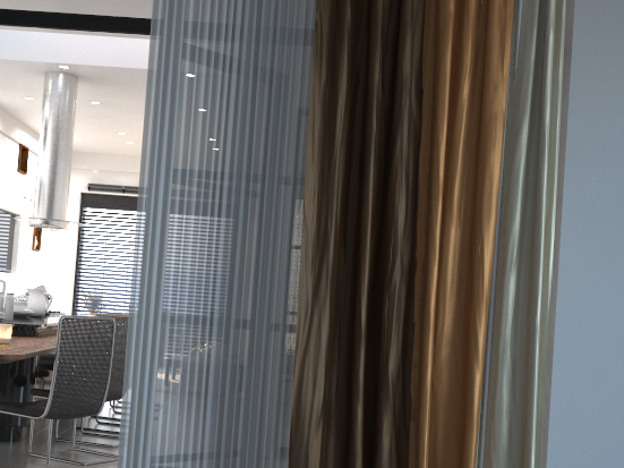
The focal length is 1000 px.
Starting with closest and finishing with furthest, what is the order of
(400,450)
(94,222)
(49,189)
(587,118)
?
(400,450) < (587,118) < (49,189) < (94,222)

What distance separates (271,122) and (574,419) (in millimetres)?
1368

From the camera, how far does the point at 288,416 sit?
127 inches

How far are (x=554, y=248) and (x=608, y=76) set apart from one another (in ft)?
1.93

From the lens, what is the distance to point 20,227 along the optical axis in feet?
45.8

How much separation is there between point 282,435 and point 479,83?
129 centimetres

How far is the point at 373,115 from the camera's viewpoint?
316 centimetres

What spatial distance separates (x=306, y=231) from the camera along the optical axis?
10.2ft

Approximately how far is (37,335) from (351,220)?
4.72 metres

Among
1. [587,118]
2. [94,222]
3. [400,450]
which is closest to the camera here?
[400,450]

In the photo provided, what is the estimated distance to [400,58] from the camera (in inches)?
127

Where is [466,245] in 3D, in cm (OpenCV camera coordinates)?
(49, 4, 323)

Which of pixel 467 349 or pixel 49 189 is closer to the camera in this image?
pixel 467 349

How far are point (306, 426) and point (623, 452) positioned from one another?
105 cm

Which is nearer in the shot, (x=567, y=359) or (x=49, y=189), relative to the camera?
(x=567, y=359)

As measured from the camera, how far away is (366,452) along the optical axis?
10.4ft

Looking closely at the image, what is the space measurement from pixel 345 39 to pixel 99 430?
5.77 metres

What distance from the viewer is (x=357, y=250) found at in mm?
3156

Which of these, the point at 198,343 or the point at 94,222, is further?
the point at 94,222

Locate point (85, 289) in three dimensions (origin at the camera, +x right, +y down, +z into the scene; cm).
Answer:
(-372, 91, 1626)

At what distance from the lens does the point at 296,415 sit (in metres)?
3.03

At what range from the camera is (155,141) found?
324 cm

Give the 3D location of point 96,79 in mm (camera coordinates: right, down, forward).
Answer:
(-2245, -1608, 10381)
